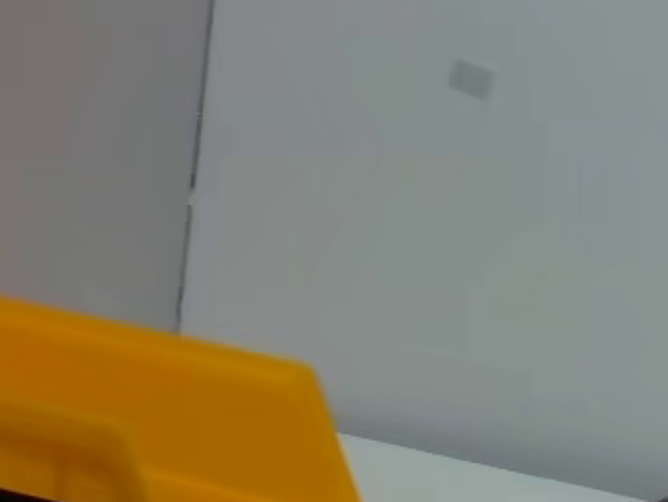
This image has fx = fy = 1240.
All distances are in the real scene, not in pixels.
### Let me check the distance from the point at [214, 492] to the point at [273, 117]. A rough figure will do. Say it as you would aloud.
forty-two centimetres

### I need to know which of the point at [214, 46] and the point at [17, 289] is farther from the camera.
the point at [214, 46]

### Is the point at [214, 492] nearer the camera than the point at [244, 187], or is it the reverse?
the point at [214, 492]

